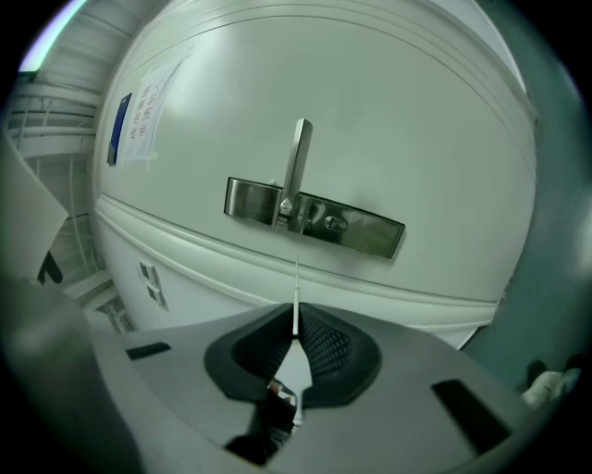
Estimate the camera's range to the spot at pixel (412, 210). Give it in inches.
about 8.2 in

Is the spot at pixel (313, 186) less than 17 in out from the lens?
yes

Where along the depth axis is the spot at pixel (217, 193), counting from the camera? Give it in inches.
about 9.5 in

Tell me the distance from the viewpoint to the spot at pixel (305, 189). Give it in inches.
about 8.7 in

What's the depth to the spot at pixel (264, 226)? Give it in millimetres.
about 250 mm

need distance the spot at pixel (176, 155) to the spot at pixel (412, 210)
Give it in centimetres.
about 49.3 cm

